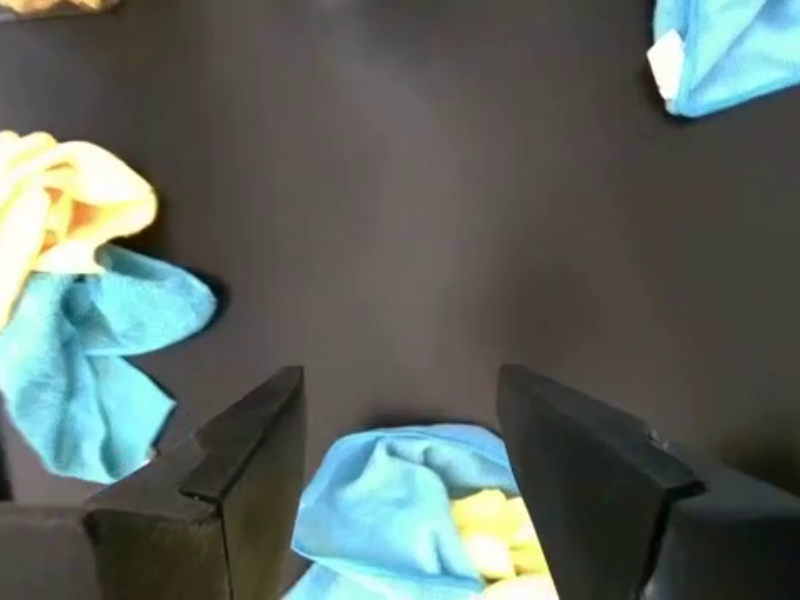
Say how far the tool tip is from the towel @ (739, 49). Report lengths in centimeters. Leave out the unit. 27.5
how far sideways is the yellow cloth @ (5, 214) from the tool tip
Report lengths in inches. left by 9.4
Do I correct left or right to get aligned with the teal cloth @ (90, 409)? left
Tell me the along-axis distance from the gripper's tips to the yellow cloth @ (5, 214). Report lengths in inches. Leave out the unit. 10.0
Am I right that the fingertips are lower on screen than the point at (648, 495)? no
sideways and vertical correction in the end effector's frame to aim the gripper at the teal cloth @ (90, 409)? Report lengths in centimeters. left by 20.1, then down by 14.8
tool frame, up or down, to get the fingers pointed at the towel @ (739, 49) up
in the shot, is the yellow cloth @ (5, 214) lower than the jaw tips no
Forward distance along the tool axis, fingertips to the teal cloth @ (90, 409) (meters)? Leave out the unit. 0.244
